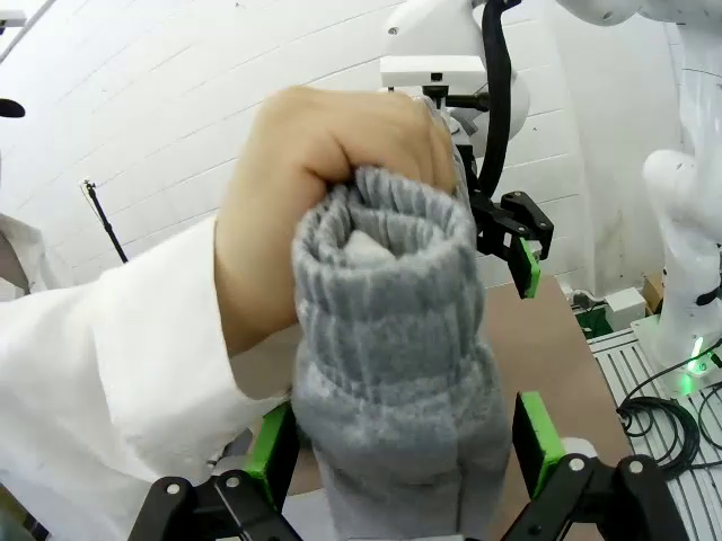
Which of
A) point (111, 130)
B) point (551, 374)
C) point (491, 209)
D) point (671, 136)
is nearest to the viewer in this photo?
point (491, 209)

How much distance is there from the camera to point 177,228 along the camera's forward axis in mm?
1925

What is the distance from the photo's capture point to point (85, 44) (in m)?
1.46

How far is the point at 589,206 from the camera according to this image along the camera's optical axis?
1540 mm

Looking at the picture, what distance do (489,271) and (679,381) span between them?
1.24 m

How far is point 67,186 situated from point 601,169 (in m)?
2.72

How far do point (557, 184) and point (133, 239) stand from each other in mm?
2127

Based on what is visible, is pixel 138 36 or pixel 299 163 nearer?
pixel 299 163

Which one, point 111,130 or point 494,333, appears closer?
point 494,333

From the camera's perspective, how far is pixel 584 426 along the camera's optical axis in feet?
1.53

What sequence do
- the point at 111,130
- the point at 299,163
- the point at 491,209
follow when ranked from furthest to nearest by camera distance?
the point at 111,130 → the point at 491,209 → the point at 299,163

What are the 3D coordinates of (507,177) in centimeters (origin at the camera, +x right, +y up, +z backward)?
(60.8, 40.4, -157.5)

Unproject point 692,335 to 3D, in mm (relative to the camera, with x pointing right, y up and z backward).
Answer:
(586, -106, -542)

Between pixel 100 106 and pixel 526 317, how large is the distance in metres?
2.07

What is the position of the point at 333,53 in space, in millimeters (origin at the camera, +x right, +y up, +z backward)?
(-105, 888, -1466)

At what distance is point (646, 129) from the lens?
1.33 metres

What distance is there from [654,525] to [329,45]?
1711 mm

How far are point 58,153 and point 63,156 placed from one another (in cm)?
4.8

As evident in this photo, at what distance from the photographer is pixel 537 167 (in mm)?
1529

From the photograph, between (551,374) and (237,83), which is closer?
(551,374)

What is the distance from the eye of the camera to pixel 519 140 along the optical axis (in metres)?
1.50

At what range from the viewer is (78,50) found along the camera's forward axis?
4.825 ft

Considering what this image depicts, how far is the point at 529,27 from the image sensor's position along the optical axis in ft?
4.15
